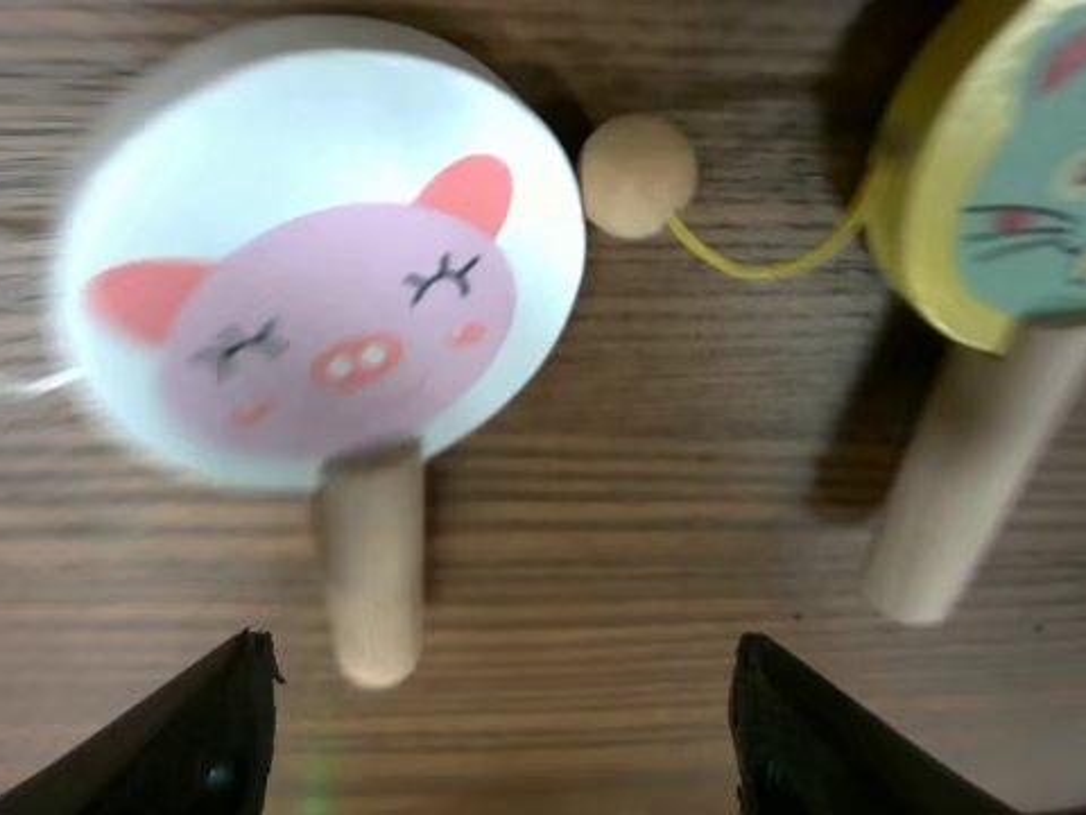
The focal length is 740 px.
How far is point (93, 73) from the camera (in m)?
0.066
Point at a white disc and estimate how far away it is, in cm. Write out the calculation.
Position in the image: (322, 247)
Edge pixels: (55, 320), (574, 174)
Size in the image = √((574 − 55)² + (320 − 174)²) = 539 px
Physical size ≈ 4.6 cm
Depth = focal length × physical size / size in the image = 740 × 4.6 / 539 = 6.3 cm
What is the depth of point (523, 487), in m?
0.113
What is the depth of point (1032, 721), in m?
0.215
